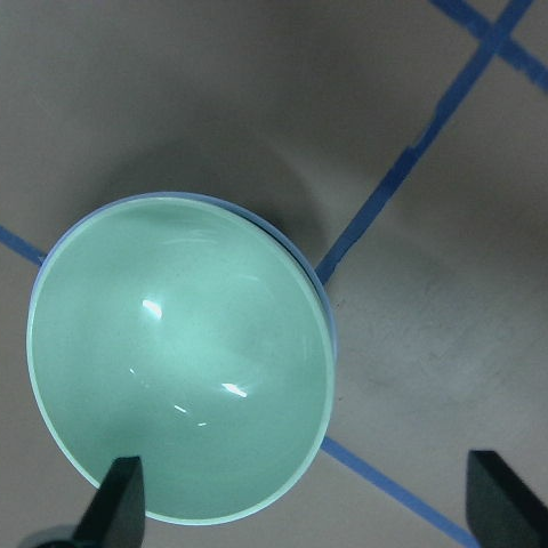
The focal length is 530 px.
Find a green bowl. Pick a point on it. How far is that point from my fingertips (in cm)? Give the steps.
Where the fingertips would meet: pixel (301, 465), depth ≈ 16.0 cm
Green bowl: pixel (182, 331), depth ≈ 31.6 cm
Forward = object depth - fingertip depth = 31.6 - 16.0 = 15.6 cm
Right of the fingertips ≈ -5.9 cm
Down from the fingertips ≈ -2.4 cm
Straight-line distance = √(forward² + right² + down²) = √(15.6² + (-5.9)² + (-2.4)²) = 16.9 cm
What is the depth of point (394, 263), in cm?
30.5
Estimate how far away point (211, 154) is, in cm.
29.5
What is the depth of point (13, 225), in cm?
31.5
